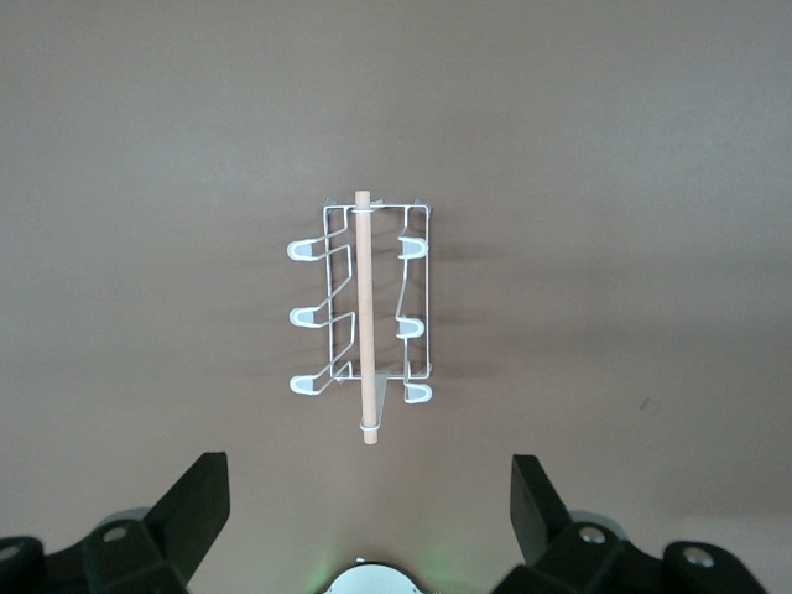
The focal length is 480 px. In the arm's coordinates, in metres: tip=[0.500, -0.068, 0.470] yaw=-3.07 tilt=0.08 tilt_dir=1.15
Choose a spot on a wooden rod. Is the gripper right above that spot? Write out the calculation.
Wooden rod: at (361, 197)
Going straight down, the gripper lands at: (403, 304)
Gap right in the picture ~ -0.033 m
Gap up in the picture ~ 0.114 m
Picture right, in the arm's axes = (cos(yaw), sin(yaw)) = (cos(-3.07), sin(-3.07)) = (-0.997, -0.072)
Picture up, in the arm's axes = (-sin(yaw), cos(yaw)) = (0.072, -0.997)
Move = gap right * picture right + gap up * picture up = -0.033 * (-0.997, -0.072) + 0.114 * (0.072, -0.997) = (0.041, -0.111) m
New position = tip + move = (0.500, -0.068) + (0.041, -0.111) = (0.541, -0.179) m
Length of the move = sqrt(0.041**2 + (-0.111)**2) = 0.118 m
Lined up (within 0.02 m)? 0.118 >= 0.02, so no
